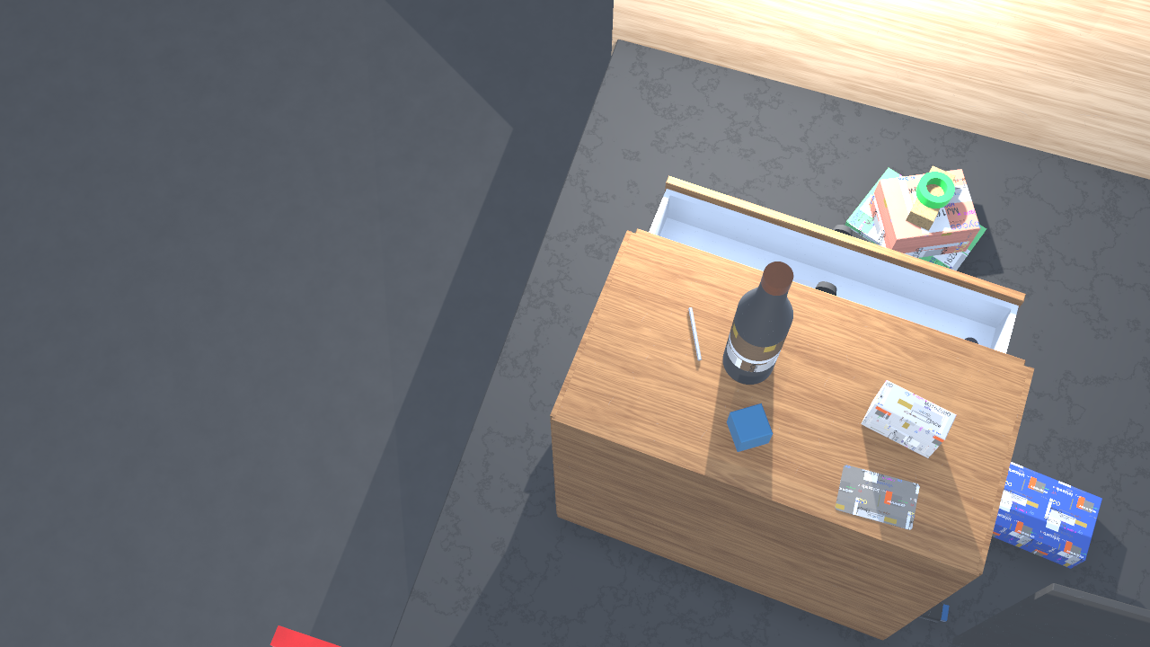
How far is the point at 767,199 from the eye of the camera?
2.005 meters

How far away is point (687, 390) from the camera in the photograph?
1.395 meters

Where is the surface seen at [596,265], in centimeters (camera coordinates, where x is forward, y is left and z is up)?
(195.8, -3.4, 9.4)

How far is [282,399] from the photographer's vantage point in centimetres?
258.8

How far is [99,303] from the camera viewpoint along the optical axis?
2.679m

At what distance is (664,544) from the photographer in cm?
169.9

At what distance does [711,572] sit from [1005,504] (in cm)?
43.5

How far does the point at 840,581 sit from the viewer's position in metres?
1.533

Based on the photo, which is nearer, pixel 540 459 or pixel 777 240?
pixel 777 240

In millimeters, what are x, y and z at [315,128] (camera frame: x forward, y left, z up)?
(2858, 613, 462)

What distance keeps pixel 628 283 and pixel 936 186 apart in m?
0.671

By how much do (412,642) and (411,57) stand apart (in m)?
1.648

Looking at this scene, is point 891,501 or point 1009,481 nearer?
point 891,501

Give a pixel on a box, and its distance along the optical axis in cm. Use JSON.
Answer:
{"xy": [914, 238], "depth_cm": 187.6}

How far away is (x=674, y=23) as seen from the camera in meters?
2.046

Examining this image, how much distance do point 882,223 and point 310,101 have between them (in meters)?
1.523

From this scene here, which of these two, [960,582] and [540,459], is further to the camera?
[540,459]

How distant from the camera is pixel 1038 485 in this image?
175.2cm
